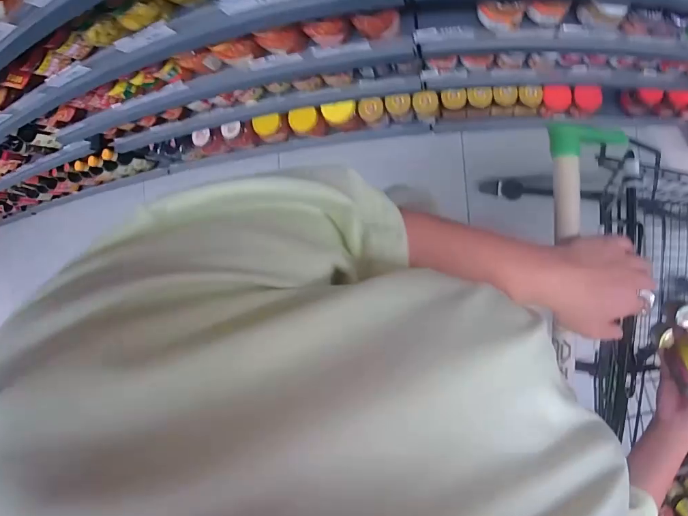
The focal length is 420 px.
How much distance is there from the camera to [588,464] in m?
0.188

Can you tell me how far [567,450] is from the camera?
0.614 ft

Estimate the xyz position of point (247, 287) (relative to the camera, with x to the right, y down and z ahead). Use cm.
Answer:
(-3.5, 1.0, 14.8)

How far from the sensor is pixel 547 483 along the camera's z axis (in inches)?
6.43

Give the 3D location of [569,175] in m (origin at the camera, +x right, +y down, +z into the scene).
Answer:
(0.209, -0.080, 0.350)

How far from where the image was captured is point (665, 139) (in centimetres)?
104.1

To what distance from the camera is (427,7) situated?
61.6 cm

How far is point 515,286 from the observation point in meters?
0.320

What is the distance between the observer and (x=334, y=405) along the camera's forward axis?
0.418 ft

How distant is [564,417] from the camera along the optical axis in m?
0.201

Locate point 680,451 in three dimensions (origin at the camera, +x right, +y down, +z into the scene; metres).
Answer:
(0.350, 0.214, 0.307)

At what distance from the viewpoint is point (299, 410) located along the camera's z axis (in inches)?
4.66
